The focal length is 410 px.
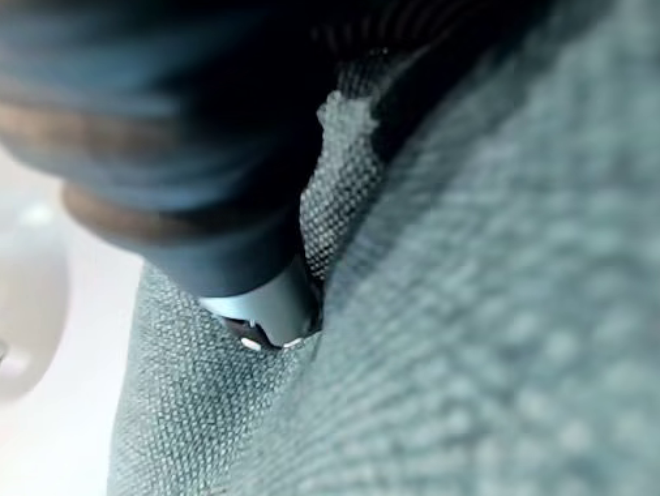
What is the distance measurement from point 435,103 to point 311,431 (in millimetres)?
72

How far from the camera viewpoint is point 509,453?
0.162 ft

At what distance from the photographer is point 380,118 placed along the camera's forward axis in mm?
99

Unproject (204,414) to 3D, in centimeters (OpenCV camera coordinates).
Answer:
(-3.7, 4.9, 11.8)

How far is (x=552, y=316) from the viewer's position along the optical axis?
5.0 centimetres

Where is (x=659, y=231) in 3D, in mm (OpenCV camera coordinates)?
(34, -2, 43)

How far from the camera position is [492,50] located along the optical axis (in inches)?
2.83

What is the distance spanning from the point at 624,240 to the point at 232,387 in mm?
100

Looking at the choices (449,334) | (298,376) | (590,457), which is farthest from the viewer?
(298,376)

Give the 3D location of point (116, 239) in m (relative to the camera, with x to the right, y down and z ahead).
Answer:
(-0.042, -0.002, 0.081)

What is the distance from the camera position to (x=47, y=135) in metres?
0.066

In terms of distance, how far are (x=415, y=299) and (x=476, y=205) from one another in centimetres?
1.9

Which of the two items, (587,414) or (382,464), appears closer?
(587,414)

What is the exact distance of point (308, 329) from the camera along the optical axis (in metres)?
0.110

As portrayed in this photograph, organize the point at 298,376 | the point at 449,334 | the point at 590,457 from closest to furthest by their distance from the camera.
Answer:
the point at 590,457 < the point at 449,334 < the point at 298,376

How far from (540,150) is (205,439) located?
0.365ft

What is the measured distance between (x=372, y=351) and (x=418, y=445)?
0.068ft

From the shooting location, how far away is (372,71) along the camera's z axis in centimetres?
9.4

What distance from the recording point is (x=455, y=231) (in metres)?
0.068

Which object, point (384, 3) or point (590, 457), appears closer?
point (590, 457)

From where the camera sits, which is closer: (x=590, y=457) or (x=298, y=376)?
(x=590, y=457)

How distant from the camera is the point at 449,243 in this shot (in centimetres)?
6.9
